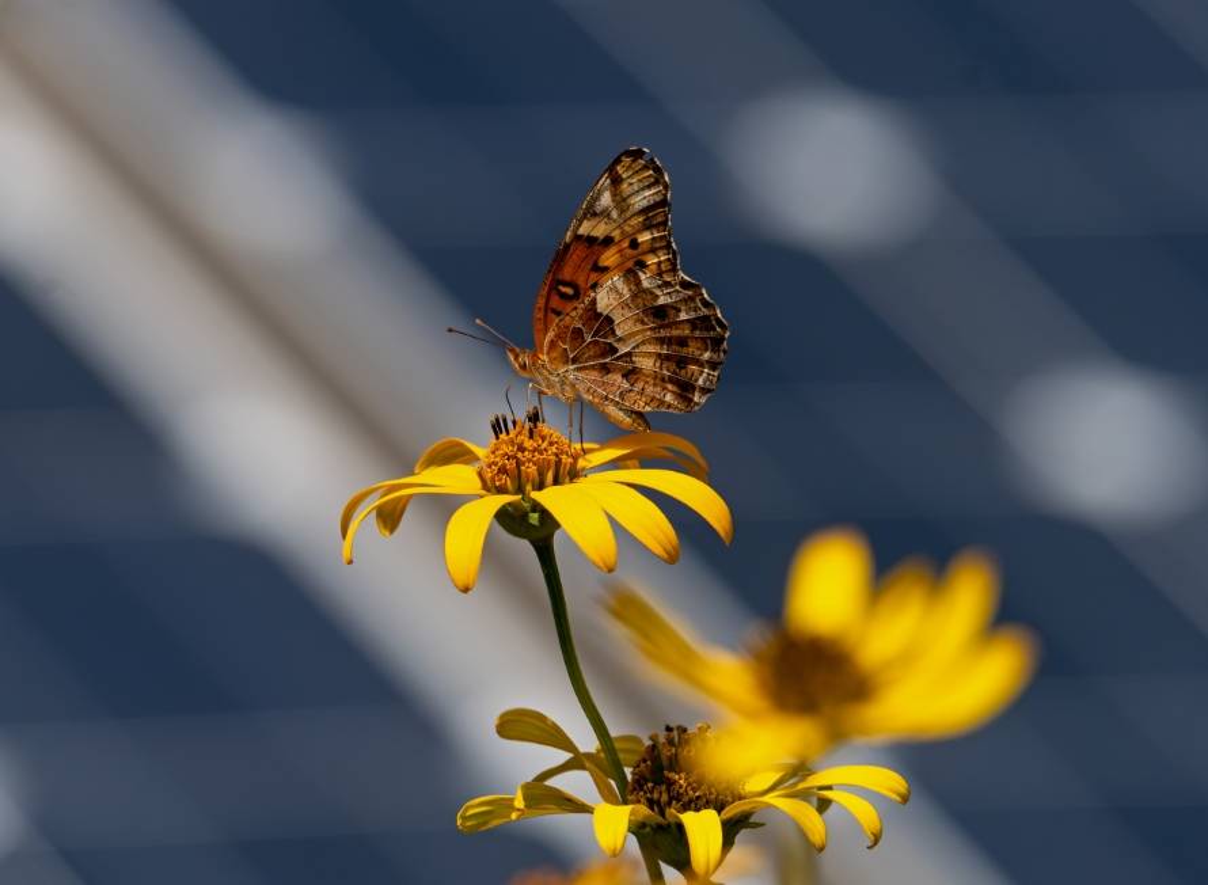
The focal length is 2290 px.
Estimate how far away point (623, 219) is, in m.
0.39
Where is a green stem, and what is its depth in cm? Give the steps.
Pixel: (572, 660)
Edges: (536, 540), (620, 798)
Size in pixels = sqrt((620 - 536)^2 + (798 - 540)^2) = 271 px
Real size ≈ 3.5 cm
Distance from the camera = focal length * real size / size in pixels = 2290 * 3.5 / 271 = 29.6 cm
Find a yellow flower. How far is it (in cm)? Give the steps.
Pixel: (853, 650)
Edges: (653, 663), (1032, 642)
Size in pixels = sqrt((1032 - 653)^2 + (663 - 642)^2) = 380 px
Real size ≈ 4.8 cm
Distance from the camera = focal length * real size / size in pixels = 2290 * 4.8 / 380 = 28.9 cm
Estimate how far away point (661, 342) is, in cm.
38.0
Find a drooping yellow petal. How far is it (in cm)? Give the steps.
Pixel: (965, 688)
Edges: (885, 729), (1036, 648)
Size in pixels = sqrt((1036 - 885)^2 + (729 - 648)^2) = 171 px
Real size ≈ 2.0 cm
Distance from the camera = focal length * real size / size in pixels = 2290 * 2.0 / 171 = 26.8 cm
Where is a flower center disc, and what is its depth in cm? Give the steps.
Pixel: (809, 672)
Edges: (753, 656), (869, 690)
Size in pixels = sqrt((869 - 753)^2 + (690 - 656)^2) = 121 px
Real size ≈ 1.5 cm
Distance from the camera = focal length * real size / size in pixels = 2290 * 1.5 / 121 = 28.4 cm
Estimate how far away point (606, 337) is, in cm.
38.2
